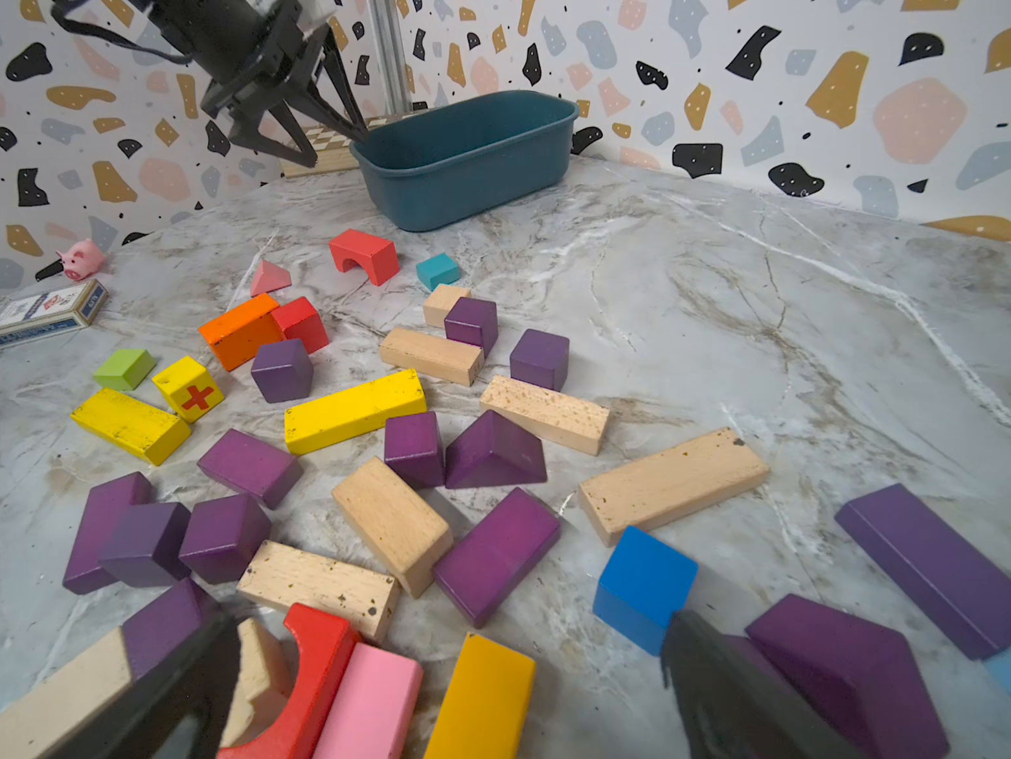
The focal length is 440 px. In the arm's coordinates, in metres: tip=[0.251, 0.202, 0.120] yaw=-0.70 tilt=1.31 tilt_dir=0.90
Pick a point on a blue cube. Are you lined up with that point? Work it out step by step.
Blue cube: pixel (645, 585)
Going straight down, the gripper lands at: (487, 743)
Gap right in the picture ≈ 0.065 m
Gap up in the picture ≈ 0.043 m
Picture right, in the arm's axes = (cos(yaw), sin(yaw)) = (cos(-0.70), sin(-0.70)) = (0.765, -0.644)
Picture up, in the arm's axes = (-sin(yaw), cos(yaw)) = (0.644, 0.765)
Move = gap right × picture right + gap up × picture up = 0.065 × (0.765, -0.644) + 0.043 × (0.644, 0.765) = (0.077, -0.009) m
Goal = tip + move = (0.251, 0.202) + (0.077, -0.009) = (0.328, 0.193) m
Length of the move = √(0.077² + (-0.009)²) = 0.078 m
Lined up (within 0.02 m)? 0.078 ≥ 0.02, so no
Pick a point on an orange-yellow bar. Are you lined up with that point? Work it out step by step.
Orange-yellow bar: pixel (480, 706)
Going straight down, the gripper lands at: (487, 743)
Gap right in the picture ≈ -0.003 m
Gap up in the picture ≈ 0.011 m
Picture right, in the arm's axes = (cos(yaw), sin(yaw)) = (cos(-0.70), sin(-0.70)) = (0.765, -0.644)
Picture up, in the arm's axes = (-sin(yaw), cos(yaw)) = (0.644, 0.765)
Move = gap right × picture right + gap up × picture up = -0.003 × (0.765, -0.644) + 0.011 × (0.644, 0.765) = (0.005, 0.010) m
Goal = tip + move = (0.251, 0.202) + (0.005, 0.010) = (0.256, 0.212) m
Length of the move = √(0.005² + 0.010²) = 0.011 m
Lined up (within 0.02 m)? 0.011 < 0.02, so yes
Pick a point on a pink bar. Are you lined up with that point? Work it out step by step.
Pink bar: pixel (372, 706)
Going straight down, the gripper lands at: (487, 743)
Gap right in the picture ≈ -0.044 m
Gap up in the picture ≈ 0.012 m
Picture right, in the arm's axes = (cos(yaw), sin(yaw)) = (cos(-0.70), sin(-0.70)) = (0.765, -0.644)
Picture up, in the arm's axes = (-sin(yaw), cos(yaw)) = (0.644, 0.765)
Move = gap right × picture right + gap up × picture up = -0.044 × (0.765, -0.644) + 0.012 × (0.644, 0.765) = (-0.026, 0.038) m
Goal = tip + move = (0.251, 0.202) + (-0.026, 0.038) = (0.225, 0.240) m
Length of the move = √((-0.026)² + 0.038²) = 0.046 m
Lined up (within 0.02 m)? 0.046 ≥ 0.02, so no
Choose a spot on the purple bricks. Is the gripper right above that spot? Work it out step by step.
Purple bricks: pixel (252, 465)
Going straight down, the gripper lands at: (487, 743)
Gap right in the picture ≈ -0.134 m
Gap up in the picture ≈ 0.129 m
Picture right, in the arm's axes = (cos(yaw), sin(yaw)) = (cos(-0.70), sin(-0.70)) = (0.765, -0.644)
Picture up, in the arm's axes = (-sin(yaw), cos(yaw)) = (0.644, 0.765)
Move = gap right × picture right + gap up × picture up = -0.134 × (0.765, -0.644) + 0.129 × (0.644, 0.765) = (-0.019, 0.185) m
Goal = tip + move = (0.251, 0.202) + (-0.019, 0.185) = (0.232, 0.387) m
Length of the move = √((-0.019)² + 0.185²) = 0.186 m
Lined up (within 0.02 m)? 0.186 ≥ 0.02, so no
